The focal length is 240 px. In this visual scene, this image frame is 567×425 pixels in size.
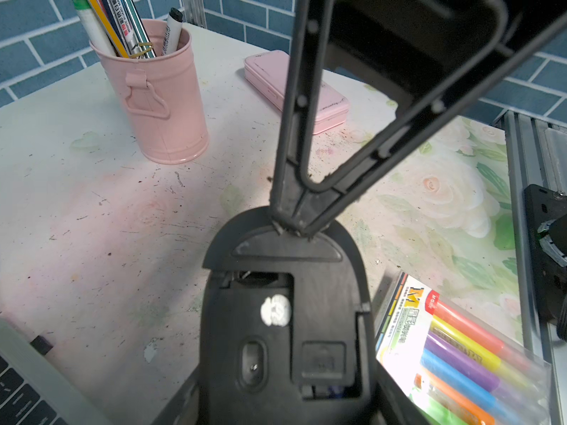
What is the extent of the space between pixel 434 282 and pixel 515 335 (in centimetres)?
8.2

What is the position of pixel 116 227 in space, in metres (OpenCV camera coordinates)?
(-0.176, 0.015, 0.254)

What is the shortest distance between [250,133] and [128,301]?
0.252 m

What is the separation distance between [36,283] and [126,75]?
0.194 metres

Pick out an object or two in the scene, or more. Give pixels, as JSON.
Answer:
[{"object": "black oval mouse", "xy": [283, 330]}]

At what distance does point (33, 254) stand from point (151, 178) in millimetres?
127

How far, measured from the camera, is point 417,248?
26.9cm

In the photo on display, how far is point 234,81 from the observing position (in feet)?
1.444

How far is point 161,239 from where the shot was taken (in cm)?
25.0

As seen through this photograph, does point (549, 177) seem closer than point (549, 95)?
Yes

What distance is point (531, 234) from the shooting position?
0.289 metres

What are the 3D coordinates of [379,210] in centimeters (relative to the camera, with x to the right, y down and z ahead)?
(11.9, -0.1, 29.6)

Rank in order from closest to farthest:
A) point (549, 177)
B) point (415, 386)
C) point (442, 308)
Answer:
point (415, 386)
point (442, 308)
point (549, 177)

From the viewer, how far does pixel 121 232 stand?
0.251m

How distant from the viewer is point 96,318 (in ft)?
0.663

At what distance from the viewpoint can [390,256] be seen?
260 millimetres

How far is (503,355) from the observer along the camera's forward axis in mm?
196

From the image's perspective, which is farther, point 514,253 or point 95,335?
point 514,253
